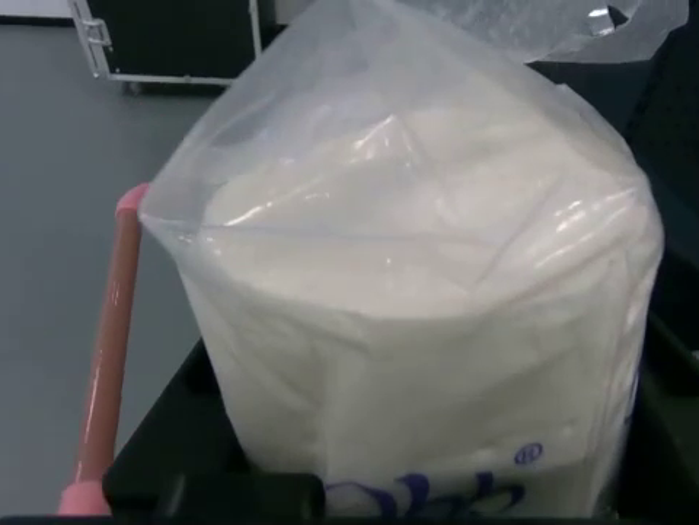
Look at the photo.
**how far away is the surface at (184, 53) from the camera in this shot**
220.8 cm.

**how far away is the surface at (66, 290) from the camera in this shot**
154.8 cm.

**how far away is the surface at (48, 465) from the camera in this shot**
119.9 cm.

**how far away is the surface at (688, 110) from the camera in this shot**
58.4 cm.

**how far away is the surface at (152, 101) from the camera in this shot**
229.4 cm.

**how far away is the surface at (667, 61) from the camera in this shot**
53.7 cm.

